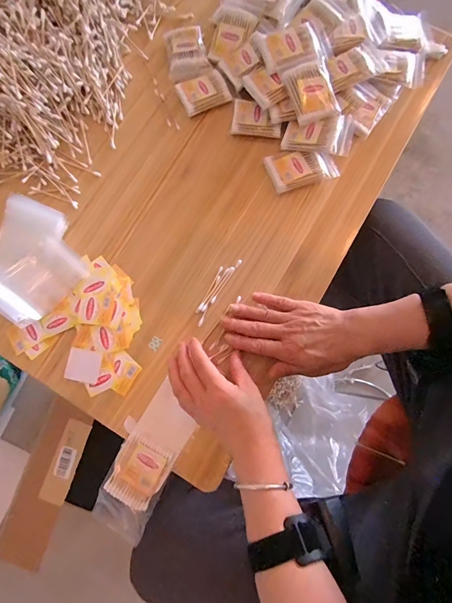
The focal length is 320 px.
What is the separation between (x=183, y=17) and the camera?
553mm

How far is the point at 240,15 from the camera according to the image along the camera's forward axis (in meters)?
0.503

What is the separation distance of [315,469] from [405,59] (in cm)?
84.4

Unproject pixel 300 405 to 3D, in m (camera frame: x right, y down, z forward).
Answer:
(0.230, 0.322, 0.982)

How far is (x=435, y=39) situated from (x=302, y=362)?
61.6cm

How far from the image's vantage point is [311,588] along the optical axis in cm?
27.2

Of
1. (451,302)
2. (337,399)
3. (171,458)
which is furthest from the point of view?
(337,399)

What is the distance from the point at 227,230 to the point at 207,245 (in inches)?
1.43

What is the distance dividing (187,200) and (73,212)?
0.170 m

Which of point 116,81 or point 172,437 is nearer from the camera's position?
point 172,437

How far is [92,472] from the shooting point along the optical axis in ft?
2.169

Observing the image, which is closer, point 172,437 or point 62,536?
point 172,437

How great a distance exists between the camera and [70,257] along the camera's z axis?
44.1 cm

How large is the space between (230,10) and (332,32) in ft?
0.543

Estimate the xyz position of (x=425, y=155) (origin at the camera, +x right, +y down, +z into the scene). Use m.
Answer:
(0.727, -0.531, 1.152)

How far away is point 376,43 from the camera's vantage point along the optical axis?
505mm

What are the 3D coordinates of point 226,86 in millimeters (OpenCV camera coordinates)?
(1, -345, 510)

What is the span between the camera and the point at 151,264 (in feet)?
1.509

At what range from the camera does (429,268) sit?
465 mm

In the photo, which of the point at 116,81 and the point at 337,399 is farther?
the point at 337,399

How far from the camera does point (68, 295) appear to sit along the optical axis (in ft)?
1.446

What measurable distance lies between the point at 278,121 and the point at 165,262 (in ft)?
0.904

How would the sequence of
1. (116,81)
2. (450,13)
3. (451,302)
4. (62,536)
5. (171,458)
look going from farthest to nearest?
1. (450,13)
2. (62,536)
3. (116,81)
4. (171,458)
5. (451,302)
